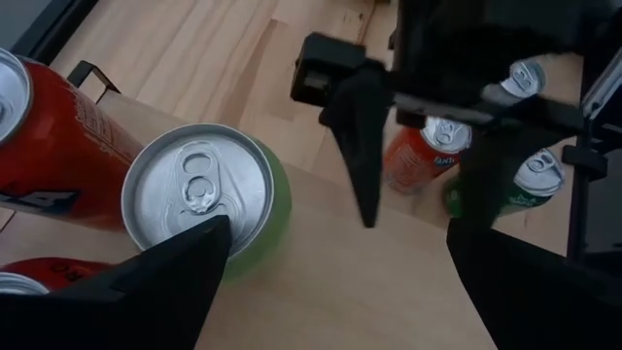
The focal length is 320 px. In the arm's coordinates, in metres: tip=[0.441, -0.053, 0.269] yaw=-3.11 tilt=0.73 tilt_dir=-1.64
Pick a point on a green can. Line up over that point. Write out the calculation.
Green can: at (200, 194)
Spot straight below the gripper: (313, 268)
Offset right in the image ≈ -0.050 m
Offset up in the image ≈ 0.014 m
Image right, in the arm's axes = (cos(yaw), sin(yaw)) = (cos(-3.11), sin(-3.11)) = (-1.000, -0.032)
Image up, in the arm's axes = (-sin(yaw), cos(yaw)) = (0.032, -1.000)
Move = offset right · image right + offset up · image up = -0.050 · (-1.000, -0.032) + 0.014 · (0.032, -1.000) = (0.050, -0.012) m
New position = tip + move = (0.441, -0.053) + (0.050, -0.012) = (0.491, -0.065) m
Distance to move = √(0.050² + (-0.012)²) = 0.051 m
Lined up before the move (within 0.02 m)? 0.051 ≥ 0.02, so no
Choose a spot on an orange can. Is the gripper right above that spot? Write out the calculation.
Orange can: at (432, 146)
Spot straight below the gripper: (313, 268)
Offset right in the image ≈ 0.111 m
Offset up in the image ≈ 0.111 m
Image right, in the arm's axes = (cos(yaw), sin(yaw)) = (cos(-3.11), sin(-3.11)) = (-1.000, -0.032)
Image up, in the arm's axes = (-sin(yaw), cos(yaw)) = (0.032, -1.000)
Move = offset right · image right + offset up · image up = 0.111 · (-1.000, -0.032) + 0.111 · (0.032, -1.000) = (-0.107, -0.115) m
New position = tip + move = (0.441, -0.053) + (-0.107, -0.115) = (0.334, -0.168) m
Distance to move = √((-0.107)² + (-0.115)²) = 0.157 m
Lined up (within 0.02 m)? 0.157 ≥ 0.02, so no
